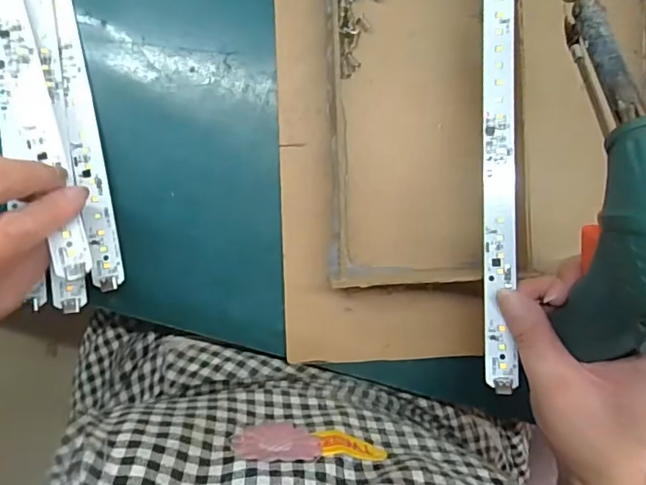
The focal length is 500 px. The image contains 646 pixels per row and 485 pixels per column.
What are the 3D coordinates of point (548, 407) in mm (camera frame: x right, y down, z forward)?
(111, 81, 246)

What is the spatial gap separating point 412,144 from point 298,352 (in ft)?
0.500

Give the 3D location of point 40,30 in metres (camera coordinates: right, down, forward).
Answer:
(-0.167, -0.126, 0.296)

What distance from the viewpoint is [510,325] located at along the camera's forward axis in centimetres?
26.7

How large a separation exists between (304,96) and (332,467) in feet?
0.697

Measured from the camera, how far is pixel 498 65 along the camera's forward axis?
0.934 feet

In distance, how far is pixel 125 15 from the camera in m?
0.309

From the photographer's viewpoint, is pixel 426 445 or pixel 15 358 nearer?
pixel 426 445

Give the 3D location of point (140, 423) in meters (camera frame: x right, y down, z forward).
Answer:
(-0.080, 0.080, 0.227)

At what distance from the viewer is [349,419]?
10.49 inches

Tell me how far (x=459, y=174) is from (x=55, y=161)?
0.771 ft

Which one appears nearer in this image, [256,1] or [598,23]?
[598,23]

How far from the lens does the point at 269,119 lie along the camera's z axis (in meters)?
0.314

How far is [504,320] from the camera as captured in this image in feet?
0.889

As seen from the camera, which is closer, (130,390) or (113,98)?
(113,98)

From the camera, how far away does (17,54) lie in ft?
0.912

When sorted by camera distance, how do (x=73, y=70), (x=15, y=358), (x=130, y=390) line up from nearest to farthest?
1. (x=73, y=70)
2. (x=130, y=390)
3. (x=15, y=358)

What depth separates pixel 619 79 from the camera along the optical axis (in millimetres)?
218

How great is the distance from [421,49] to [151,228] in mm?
208

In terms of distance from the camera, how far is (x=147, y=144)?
0.310 meters

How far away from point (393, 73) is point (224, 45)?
0.360ft

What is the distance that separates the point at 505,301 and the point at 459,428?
146 millimetres

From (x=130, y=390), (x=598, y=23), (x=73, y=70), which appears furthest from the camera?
(x=130, y=390)
